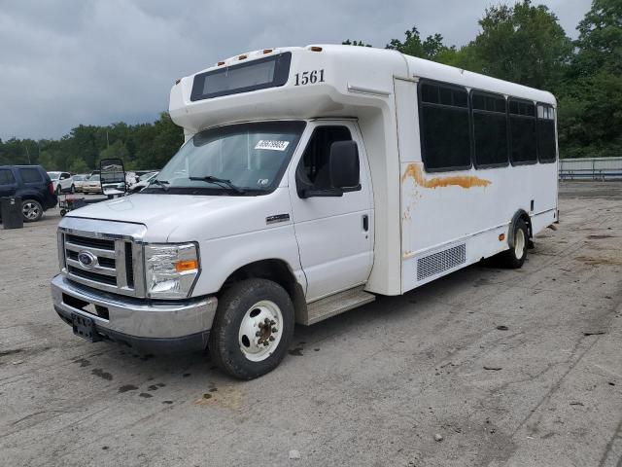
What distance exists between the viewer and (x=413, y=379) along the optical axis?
4312 millimetres

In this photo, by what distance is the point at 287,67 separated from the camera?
15.9ft

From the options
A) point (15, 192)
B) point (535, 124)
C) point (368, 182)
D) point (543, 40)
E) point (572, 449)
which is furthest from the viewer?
point (543, 40)

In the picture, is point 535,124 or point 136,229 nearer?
point 136,229

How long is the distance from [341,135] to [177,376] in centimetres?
275

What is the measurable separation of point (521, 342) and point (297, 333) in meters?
2.27

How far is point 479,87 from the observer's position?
698cm

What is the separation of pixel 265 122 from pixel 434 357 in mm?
2778

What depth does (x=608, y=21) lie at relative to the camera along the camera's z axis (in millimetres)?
41500

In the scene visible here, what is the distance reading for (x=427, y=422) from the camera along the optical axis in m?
3.64

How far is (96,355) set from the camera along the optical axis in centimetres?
505

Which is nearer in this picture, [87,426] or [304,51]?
[87,426]

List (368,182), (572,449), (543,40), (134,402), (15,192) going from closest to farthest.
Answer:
(572,449) < (134,402) < (368,182) < (15,192) < (543,40)

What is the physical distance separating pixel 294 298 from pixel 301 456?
1.75 m

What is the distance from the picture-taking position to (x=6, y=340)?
18.5 feet

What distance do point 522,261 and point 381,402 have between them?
5406mm

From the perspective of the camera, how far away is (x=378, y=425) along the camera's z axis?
3625 mm

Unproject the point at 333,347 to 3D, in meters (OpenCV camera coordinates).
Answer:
(0.23, 1.13, 5.10)

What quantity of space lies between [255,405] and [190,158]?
2.63 metres

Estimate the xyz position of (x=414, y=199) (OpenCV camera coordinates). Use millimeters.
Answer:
(1140, -369, 5664)

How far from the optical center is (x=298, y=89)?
4.71 meters

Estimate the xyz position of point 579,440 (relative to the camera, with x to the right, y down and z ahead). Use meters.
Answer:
(1.76, 1.35, 3.36)

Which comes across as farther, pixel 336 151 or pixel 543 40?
pixel 543 40
